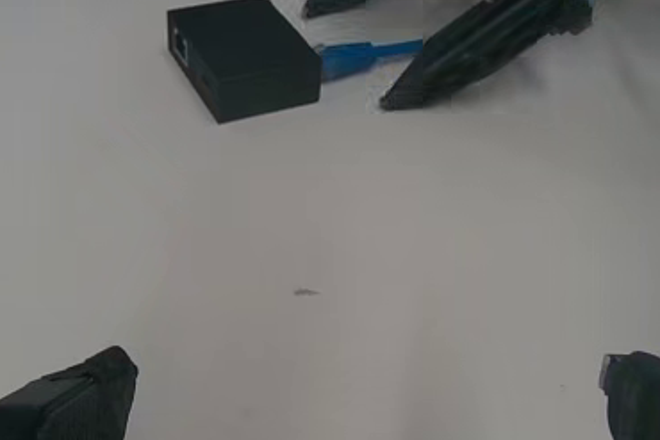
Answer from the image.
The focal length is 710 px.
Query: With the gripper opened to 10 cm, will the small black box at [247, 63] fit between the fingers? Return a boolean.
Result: true
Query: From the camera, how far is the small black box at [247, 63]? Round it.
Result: 26 cm
